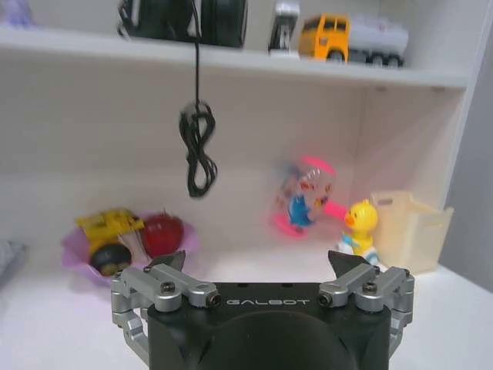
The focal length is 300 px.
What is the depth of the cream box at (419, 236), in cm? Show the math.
Actual size ≈ 12.0 cm
Edges: (377, 223), (443, 244)
Size in the image = √((443 - 377)² + (244 - 223)²) = 69 px
Distance = focal length · actual size / size in the image = 300 · 12.0 / 69 = 52.2 cm
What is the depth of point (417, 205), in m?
0.589
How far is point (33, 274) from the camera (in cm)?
48.3
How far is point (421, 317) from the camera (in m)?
0.432
